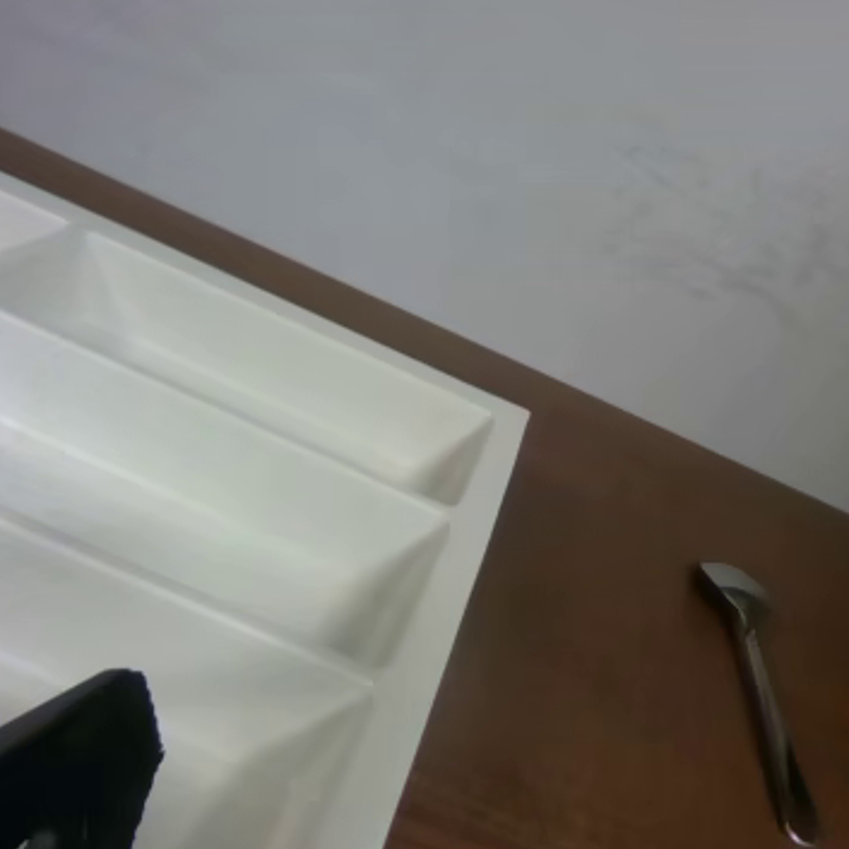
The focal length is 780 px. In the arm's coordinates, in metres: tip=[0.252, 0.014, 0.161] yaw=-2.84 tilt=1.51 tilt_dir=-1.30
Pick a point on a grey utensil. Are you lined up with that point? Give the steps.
Grey utensil: at (732, 590)
Spot straight below the gripper: below the image
Gap right in the image ≈ 0.200 m
Gap up in the image ≈ 0.284 m
Image right, in the arm's axes = (cos(yaw), sin(yaw)) = (cos(-2.84), sin(-2.84)) = (-0.955, -0.297)
Image up, in the arm's axes = (-sin(yaw), cos(yaw)) = (0.297, -0.955)
Move = gap right * image right + gap up * image up = 0.200 * (-0.955, -0.297) + 0.284 * (0.297, -0.955) = (-0.107, -0.331) m
Target = tip + move = (0.252, 0.014) + (-0.107, -0.331) = (0.145, -0.317) m
Length of the move = sqrt((-0.107)^2 + (-0.331)^2) = 0.348 m
Lined up (within 0.02 m)? 0.348 >= 0.02, so no
